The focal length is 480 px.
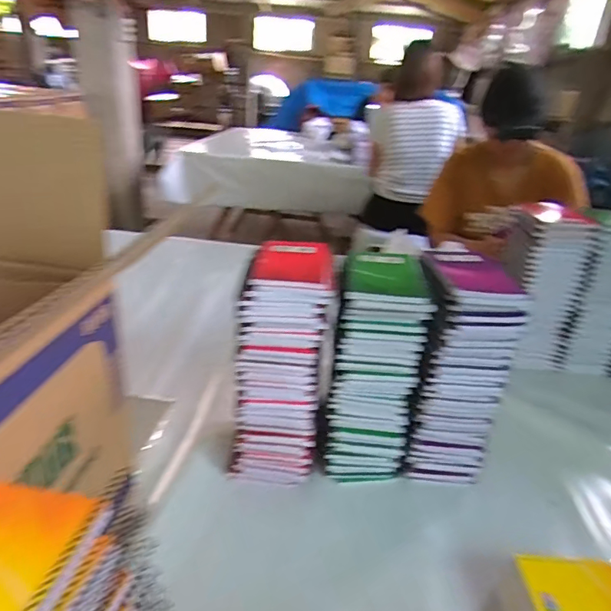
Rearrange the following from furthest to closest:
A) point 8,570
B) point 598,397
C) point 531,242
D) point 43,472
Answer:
point 598,397
point 531,242
point 43,472
point 8,570

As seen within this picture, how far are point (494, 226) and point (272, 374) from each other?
106.8 cm

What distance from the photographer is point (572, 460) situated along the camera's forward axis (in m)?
0.71

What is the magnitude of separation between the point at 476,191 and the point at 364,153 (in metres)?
1.29

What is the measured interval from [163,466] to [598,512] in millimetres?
557

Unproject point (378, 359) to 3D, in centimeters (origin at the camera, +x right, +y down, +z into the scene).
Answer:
(8.3, 6.2, 55.3)

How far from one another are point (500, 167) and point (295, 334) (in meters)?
1.18

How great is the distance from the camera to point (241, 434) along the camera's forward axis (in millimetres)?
594

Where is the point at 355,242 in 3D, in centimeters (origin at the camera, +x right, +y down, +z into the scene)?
(26.3, -33.6, 257.0)

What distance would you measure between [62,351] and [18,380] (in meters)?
0.06

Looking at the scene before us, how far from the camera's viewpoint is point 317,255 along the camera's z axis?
1.924 feet

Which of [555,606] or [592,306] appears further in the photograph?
[592,306]

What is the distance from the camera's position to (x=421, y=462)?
0.62 metres

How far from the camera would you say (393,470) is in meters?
0.64

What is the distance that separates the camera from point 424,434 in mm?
610

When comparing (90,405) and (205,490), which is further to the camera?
(205,490)

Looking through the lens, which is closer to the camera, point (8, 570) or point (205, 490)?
point (8, 570)

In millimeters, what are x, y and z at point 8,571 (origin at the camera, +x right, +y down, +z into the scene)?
(-156, 140, 254)

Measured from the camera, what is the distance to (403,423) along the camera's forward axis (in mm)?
595

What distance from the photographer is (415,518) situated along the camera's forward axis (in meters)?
0.59

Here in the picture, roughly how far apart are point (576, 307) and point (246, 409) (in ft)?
2.08

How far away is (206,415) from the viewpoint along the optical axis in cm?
71.9

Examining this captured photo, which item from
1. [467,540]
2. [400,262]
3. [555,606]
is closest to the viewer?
[555,606]
